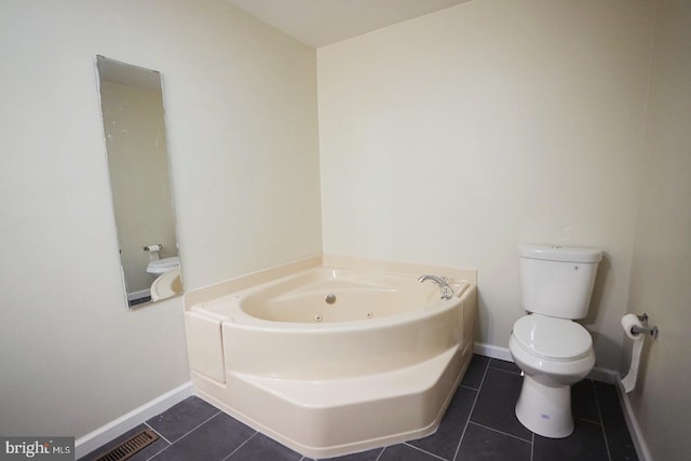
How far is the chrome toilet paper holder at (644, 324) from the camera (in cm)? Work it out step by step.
Endpoints: (629, 330), (658, 330)
Actual size: about 12.3 cm
Size in the image = 658 - 629 = 29 px
Focal length: about 300 px
Depth = focal length * actual size / size in the image = 300 * 12.3 / 29 = 127.2 cm
